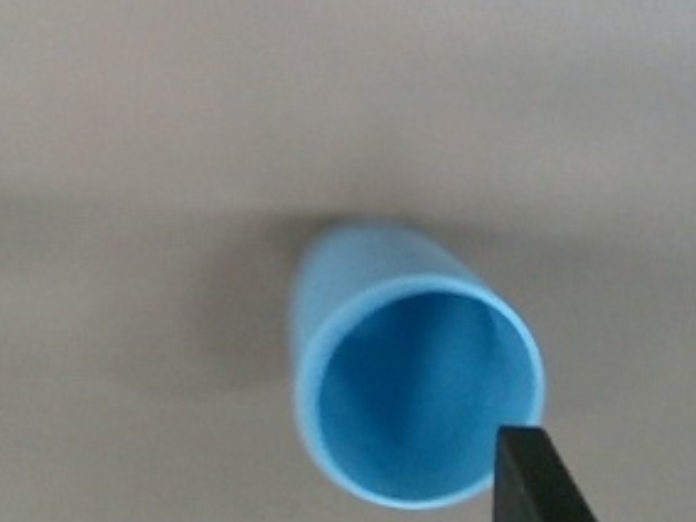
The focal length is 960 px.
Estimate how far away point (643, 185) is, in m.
0.389
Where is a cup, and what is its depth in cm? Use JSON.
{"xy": [416, 363], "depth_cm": 36.3}
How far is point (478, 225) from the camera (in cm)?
38.6
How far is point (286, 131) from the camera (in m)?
0.372
